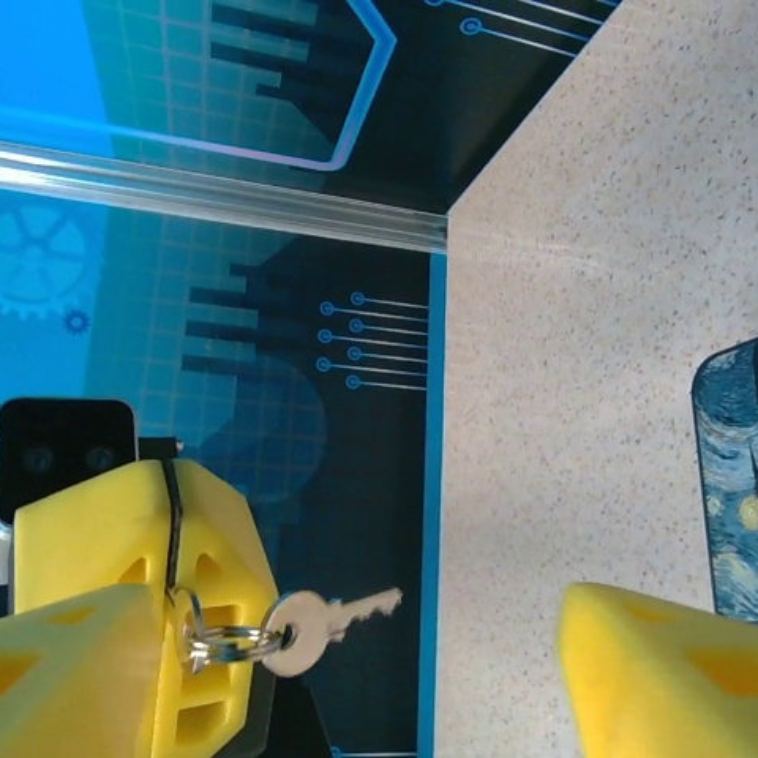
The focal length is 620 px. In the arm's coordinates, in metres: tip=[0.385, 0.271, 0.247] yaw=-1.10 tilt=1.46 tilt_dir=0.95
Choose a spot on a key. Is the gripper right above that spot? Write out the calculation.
Key: at (315, 622)
Spot straight below the gripper: right of the picture
Error right in the picture ≈ -0.037 m
Error up in the picture ≈ 0.007 m
Picture right, in the arm's axes = (cos(yaw), sin(yaw)) = (cos(-1.10), sin(-1.10)) = (0.454, -0.891)
Picture up, in the arm's axes = (-sin(yaw), cos(yaw)) = (0.891, 0.454)
Move = error right × picture right + error up × picture up = -0.037 × (0.454, -0.891) + 0.007 × (0.891, 0.454) = (-0.011, 0.036) m
New position = tip + move = (0.385, 0.271) + (-0.011, 0.036) = (0.374, 0.307) m
Distance to move = √((-0.011)² + 0.036²) = 0.038 m
Lined up (within 0.02 m)? 0.038 ≥ 0.02, so no
